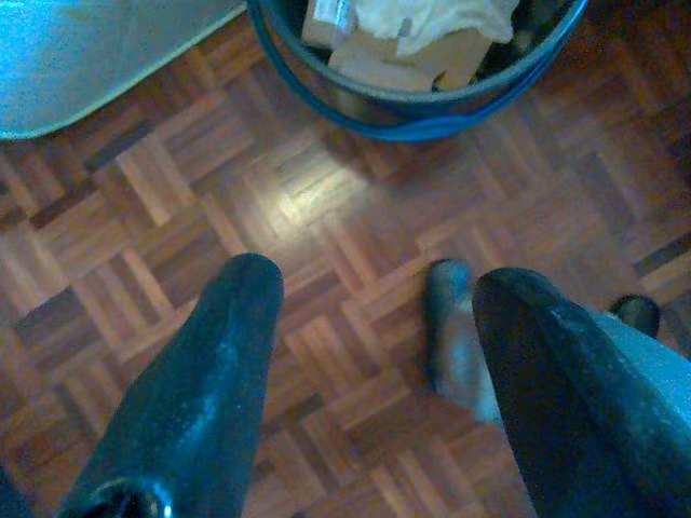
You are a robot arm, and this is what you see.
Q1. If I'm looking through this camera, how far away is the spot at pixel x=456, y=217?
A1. 0.62 meters

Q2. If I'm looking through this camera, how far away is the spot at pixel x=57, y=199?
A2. 0.65 meters

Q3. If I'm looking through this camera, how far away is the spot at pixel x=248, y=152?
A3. 0.63 meters

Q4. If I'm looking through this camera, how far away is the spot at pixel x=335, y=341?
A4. 0.64 meters

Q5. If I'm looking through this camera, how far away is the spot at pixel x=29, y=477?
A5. 0.70 meters

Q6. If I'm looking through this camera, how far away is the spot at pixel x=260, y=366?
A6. 0.08 meters

